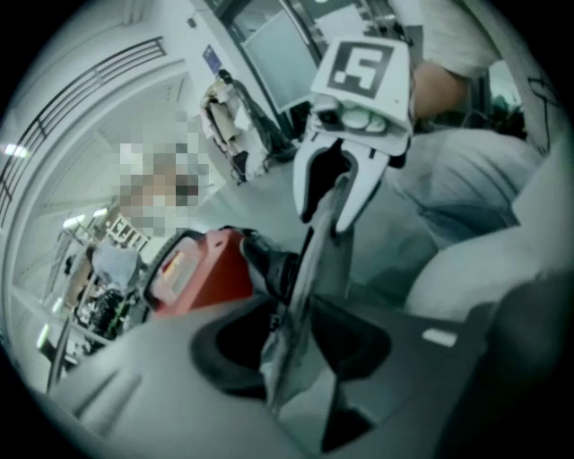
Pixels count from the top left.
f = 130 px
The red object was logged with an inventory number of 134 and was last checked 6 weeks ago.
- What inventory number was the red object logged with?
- 134
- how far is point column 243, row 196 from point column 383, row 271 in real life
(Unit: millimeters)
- approximately 1535 millimetres
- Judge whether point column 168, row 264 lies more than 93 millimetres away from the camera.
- yes
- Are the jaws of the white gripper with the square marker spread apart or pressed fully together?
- Spread apart
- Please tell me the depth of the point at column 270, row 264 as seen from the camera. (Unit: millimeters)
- approximately 160 millimetres
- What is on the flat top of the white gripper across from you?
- A square black-and-white marker
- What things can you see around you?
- A white gripper with a black-and-white marker, a red object, hanging clothes or bags, a railing and a person's arm and leg.
